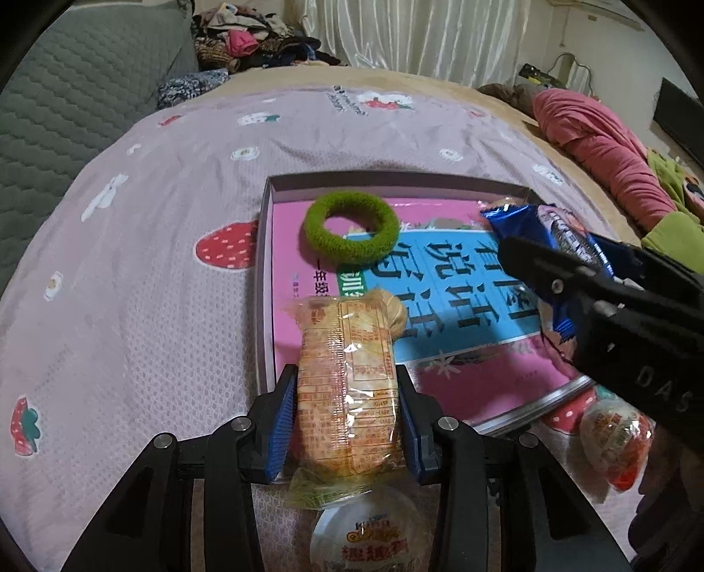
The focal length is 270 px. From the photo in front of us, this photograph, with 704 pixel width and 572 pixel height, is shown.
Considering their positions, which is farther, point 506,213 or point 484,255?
point 484,255

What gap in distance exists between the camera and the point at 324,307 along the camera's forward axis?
112 mm

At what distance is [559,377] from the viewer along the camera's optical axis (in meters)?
0.16

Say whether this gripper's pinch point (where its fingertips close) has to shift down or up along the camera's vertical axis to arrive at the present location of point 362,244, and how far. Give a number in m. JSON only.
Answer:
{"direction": "up", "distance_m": 0.075}

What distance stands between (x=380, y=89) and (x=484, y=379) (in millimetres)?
729

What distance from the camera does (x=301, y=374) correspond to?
0.10 meters

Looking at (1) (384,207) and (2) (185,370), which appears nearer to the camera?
(2) (185,370)

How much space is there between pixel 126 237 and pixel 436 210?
31.4 centimetres

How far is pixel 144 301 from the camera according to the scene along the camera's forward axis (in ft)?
0.54

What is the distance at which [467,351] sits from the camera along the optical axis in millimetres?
168

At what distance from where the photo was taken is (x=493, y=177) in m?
0.30

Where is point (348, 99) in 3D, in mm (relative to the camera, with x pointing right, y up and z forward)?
(2, 427, 459)

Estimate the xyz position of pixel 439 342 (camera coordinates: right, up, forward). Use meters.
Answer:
(0.060, -0.027, 0.170)

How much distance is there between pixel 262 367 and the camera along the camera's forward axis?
0.13m

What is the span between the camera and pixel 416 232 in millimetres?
227

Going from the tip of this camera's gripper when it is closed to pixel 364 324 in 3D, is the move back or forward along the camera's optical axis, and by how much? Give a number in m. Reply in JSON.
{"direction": "back", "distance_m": 0.021}

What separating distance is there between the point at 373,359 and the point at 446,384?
0.08 metres

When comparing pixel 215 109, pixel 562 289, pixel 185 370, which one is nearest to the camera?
pixel 562 289

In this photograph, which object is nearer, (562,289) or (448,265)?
(562,289)

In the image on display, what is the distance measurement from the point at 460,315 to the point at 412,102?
577mm

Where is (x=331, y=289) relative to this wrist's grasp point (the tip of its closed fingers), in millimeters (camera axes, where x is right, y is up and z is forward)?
(-11, 43, 58)

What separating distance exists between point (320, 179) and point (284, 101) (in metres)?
0.37

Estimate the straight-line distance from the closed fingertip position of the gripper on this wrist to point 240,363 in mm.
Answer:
68

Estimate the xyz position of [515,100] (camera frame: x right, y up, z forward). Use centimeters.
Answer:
(90.9, 109.0, 95.7)

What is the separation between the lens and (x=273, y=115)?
1.217 feet

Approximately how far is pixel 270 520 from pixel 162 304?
0.16m

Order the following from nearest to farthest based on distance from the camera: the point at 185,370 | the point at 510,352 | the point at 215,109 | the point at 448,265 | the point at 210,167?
the point at 185,370 < the point at 510,352 < the point at 448,265 < the point at 210,167 < the point at 215,109
